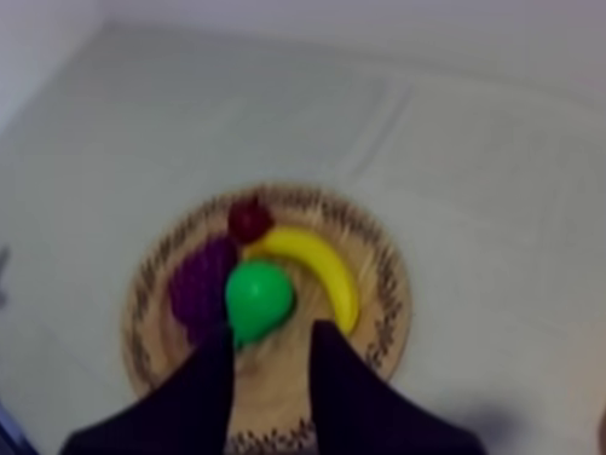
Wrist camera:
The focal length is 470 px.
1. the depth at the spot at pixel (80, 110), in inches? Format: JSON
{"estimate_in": 29.3}
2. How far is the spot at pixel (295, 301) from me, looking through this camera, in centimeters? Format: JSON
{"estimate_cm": 46.7}
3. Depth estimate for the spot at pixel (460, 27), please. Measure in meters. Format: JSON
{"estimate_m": 0.546}
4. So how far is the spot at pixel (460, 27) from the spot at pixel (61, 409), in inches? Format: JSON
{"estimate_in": 26.7}
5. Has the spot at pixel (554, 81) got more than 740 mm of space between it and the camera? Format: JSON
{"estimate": false}
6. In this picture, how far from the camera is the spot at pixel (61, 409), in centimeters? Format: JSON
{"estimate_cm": 46.2}
